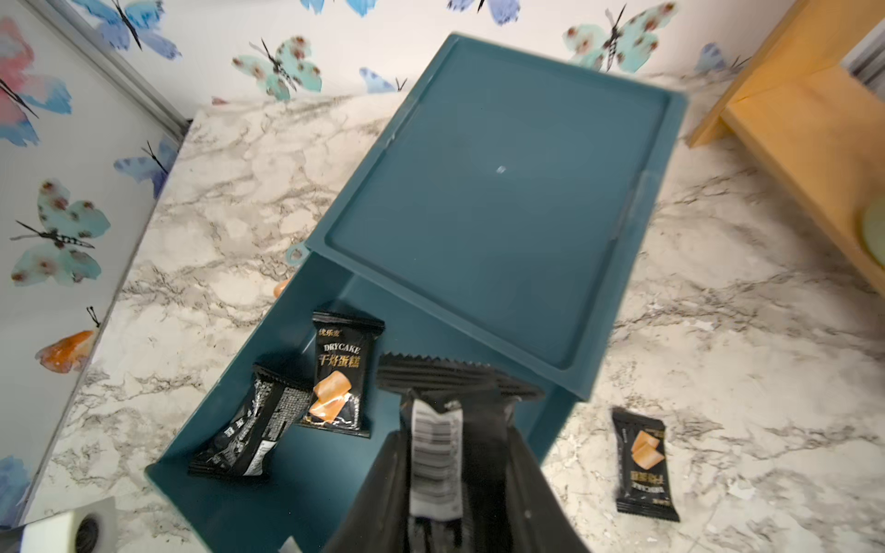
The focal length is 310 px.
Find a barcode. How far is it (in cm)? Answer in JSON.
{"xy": [434, 490], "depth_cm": 7.4}
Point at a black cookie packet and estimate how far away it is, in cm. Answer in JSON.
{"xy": [348, 335], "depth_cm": 23.3}
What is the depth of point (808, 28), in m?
0.315
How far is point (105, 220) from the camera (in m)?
0.529
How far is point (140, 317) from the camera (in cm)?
45.4
